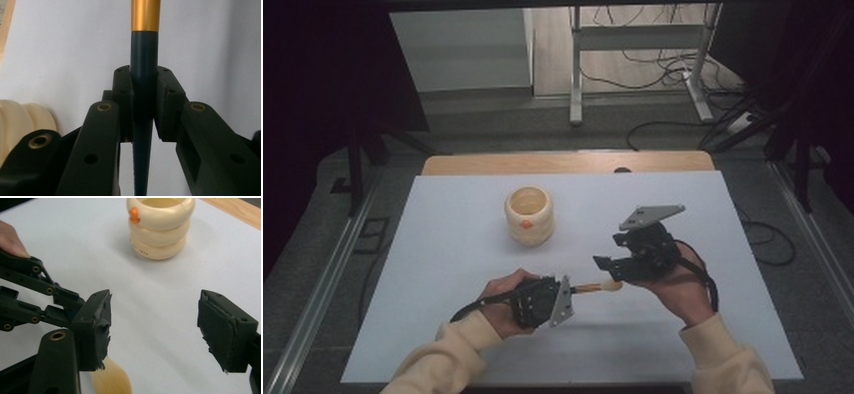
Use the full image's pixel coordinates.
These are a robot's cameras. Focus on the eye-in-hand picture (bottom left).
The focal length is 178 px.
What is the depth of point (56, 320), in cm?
17.5
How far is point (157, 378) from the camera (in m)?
0.23
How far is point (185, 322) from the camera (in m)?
0.26
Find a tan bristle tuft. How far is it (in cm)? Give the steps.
Pixel: (109, 381)
Endpoints: (91, 375), (126, 375)
Span in pixels = 126 - 91 = 35 px
Actual span ~ 4.7 cm
Depth = focal length * actual span / span in pixels = 178 * 4.7 / 35 = 23.9 cm
